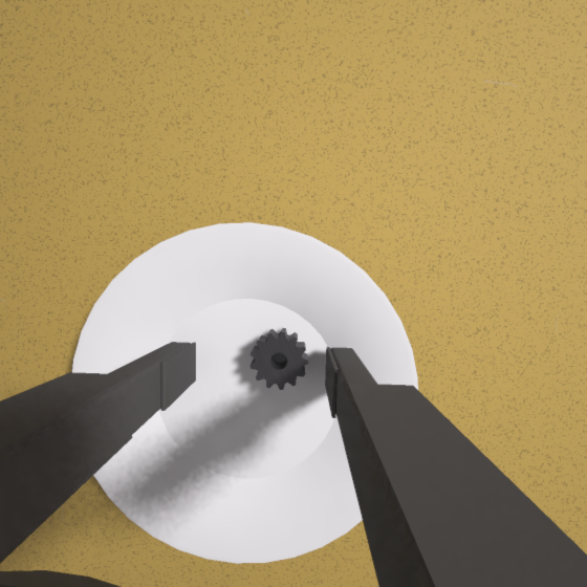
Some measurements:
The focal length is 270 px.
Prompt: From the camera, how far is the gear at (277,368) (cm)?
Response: 14.9

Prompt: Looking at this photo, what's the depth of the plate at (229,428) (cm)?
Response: 16.3

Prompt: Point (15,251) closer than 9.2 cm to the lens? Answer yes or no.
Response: No.

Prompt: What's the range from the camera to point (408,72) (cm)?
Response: 15.4

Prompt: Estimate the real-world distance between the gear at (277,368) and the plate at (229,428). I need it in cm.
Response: 5.2

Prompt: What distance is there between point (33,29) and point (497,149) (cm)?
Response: 27.8

